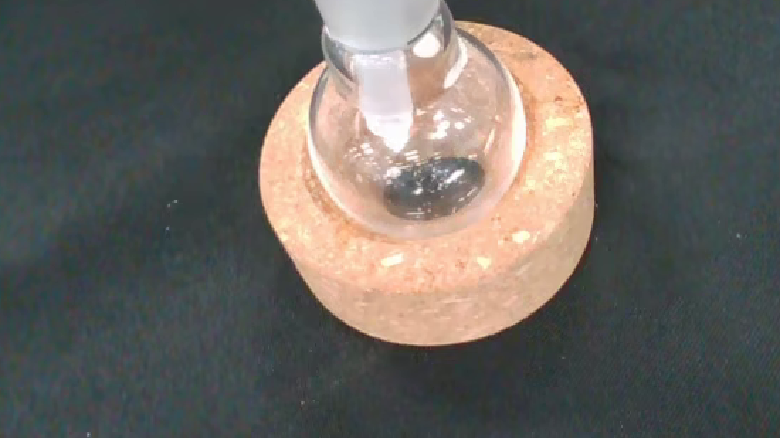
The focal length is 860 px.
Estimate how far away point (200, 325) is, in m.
0.216
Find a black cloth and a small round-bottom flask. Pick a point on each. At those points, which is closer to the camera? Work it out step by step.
Black cloth: pixel (166, 374), depth ≈ 21.0 cm
Small round-bottom flask: pixel (419, 126), depth ≈ 17.9 cm
Depths: 17.9 < 21.0
Closer to the camera: small round-bottom flask
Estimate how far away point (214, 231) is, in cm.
23.2
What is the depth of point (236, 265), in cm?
22.4
